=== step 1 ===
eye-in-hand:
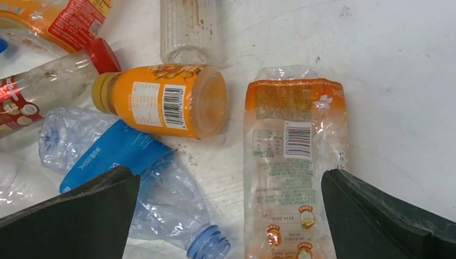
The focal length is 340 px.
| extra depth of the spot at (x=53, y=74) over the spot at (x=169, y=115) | 0.051 m. |
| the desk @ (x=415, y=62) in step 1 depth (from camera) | 0.297 m. |
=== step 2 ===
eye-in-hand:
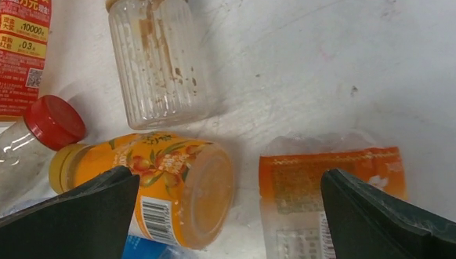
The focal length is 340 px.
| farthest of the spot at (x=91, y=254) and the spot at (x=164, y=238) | The spot at (x=164, y=238). |
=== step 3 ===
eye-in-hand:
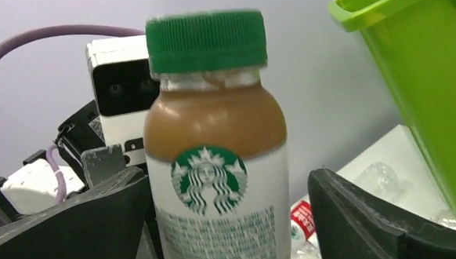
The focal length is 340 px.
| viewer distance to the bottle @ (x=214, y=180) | 0.101 m. |
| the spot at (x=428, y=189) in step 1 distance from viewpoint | 0.268 m. |
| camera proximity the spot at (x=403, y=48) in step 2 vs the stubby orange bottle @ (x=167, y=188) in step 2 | The stubby orange bottle @ (x=167, y=188) in step 2. |
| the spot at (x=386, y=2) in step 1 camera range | 0.317 m. |
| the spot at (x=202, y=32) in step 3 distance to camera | 0.099 m. |
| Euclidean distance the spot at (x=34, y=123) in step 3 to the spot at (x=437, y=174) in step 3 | 0.749 m. |
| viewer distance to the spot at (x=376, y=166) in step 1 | 0.281 m. |
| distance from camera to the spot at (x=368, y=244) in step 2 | 0.099 m. |
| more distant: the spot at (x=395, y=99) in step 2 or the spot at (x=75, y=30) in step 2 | The spot at (x=75, y=30) in step 2. |
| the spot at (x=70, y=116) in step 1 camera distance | 0.318 m. |
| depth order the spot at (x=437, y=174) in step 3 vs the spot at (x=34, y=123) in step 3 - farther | The spot at (x=34, y=123) in step 3. |
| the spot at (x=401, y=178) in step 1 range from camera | 0.274 m. |
